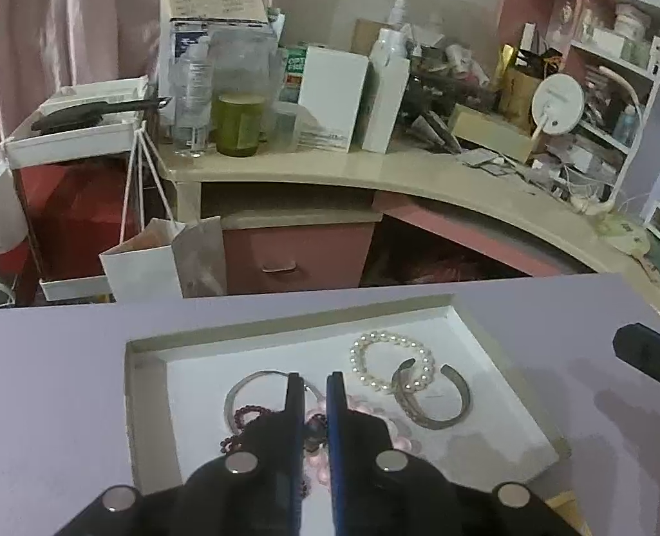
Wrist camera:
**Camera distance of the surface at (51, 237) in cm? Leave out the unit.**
50.6

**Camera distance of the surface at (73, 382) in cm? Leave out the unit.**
24.3

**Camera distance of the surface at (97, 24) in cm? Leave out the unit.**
59.4

